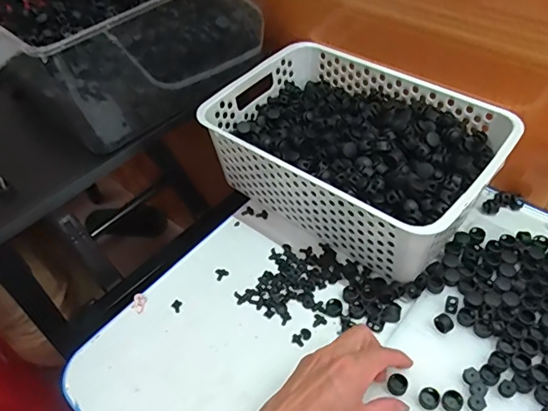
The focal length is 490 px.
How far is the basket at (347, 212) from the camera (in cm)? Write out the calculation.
Opposite edges: (215, 93), (454, 234)
True size ≈ 32.3 cm
Apparent size = √((454 − 215)² + (234 − 93)²) = 277 px
Distance = focal length × true size / apparent size = 490 × 32.3 / 277 = 57.1 cm
